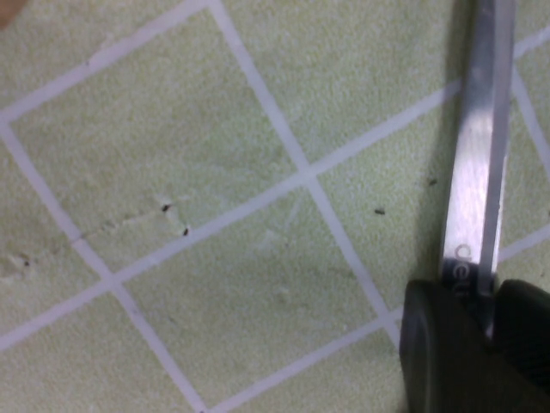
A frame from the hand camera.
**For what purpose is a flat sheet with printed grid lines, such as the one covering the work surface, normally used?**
Protecting a surface while cutting

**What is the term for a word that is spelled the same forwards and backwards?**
Such a word is called a palindrome.

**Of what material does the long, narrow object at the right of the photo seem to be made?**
It seems to be made of shiny metal.

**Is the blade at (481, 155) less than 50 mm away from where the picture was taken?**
no

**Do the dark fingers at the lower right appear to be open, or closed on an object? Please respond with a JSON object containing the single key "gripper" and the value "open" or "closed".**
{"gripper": "closed"}

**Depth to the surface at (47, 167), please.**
109 mm or so.

